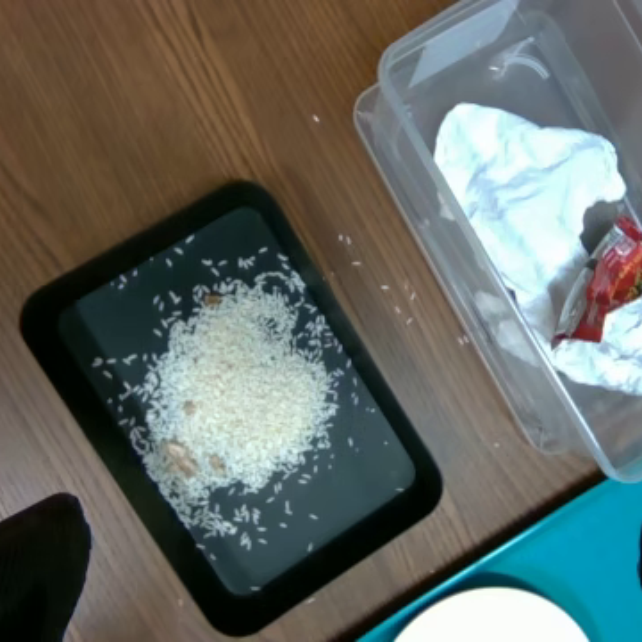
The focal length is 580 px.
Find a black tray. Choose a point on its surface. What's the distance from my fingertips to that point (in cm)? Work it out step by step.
Where the fingertips would meet: at (363, 529), depth: about 9.5 cm
Black tray: at (90, 318), depth: about 40.8 cm
Forward = object depth - fingertip depth = 40.8 - 9.5 = 31.3 cm
Right of the fingertips: about -19.7 cm
Down from the fingertips: about -3.8 cm
Total distance = sqrt(forward^2 + right^2 + down^2) = sqrt(31.3^2 + (-19.7)^2 + (-3.8)^2) = 37.2 cm
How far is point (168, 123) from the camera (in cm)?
42.2
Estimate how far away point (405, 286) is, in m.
0.450
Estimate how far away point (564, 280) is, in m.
0.447
